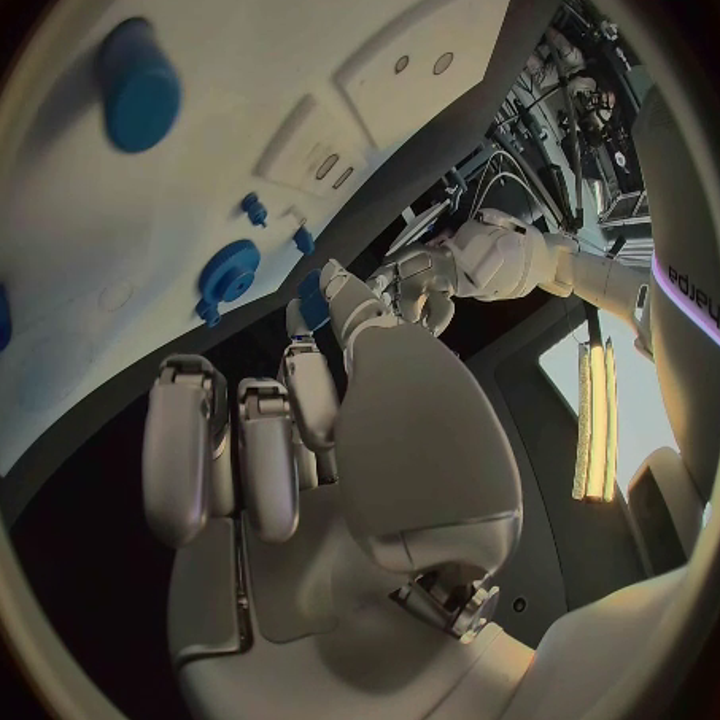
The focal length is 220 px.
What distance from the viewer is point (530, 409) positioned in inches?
58.13

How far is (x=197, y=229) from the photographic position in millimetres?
103

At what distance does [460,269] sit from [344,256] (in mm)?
366

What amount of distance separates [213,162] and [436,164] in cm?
45.0

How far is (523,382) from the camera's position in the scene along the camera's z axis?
5.571 feet

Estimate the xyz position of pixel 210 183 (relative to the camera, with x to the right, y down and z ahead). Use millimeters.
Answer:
(-82, -78, 85)

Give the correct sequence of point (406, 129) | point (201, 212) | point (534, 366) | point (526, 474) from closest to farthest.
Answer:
point (201, 212) → point (406, 129) → point (526, 474) → point (534, 366)

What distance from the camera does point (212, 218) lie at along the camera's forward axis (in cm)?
10.7

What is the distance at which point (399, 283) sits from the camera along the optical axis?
24.9 cm

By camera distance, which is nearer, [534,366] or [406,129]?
[406,129]

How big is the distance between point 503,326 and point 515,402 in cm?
101.0

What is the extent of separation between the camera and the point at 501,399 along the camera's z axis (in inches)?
68.85

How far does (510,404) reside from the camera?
5.408 ft

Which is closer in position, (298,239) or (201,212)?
(201,212)

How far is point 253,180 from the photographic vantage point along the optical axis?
11.0 centimetres

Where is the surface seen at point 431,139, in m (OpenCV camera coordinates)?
(0.110, -0.263, 0.245)

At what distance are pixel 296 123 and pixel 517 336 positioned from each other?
2.808m

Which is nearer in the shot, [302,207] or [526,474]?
[302,207]

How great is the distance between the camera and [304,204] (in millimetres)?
184

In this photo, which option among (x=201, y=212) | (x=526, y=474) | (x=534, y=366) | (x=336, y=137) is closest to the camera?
(x=201, y=212)

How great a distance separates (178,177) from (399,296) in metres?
0.234

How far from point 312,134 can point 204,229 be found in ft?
0.283

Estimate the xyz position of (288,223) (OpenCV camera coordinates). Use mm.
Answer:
(-72, -111, 192)
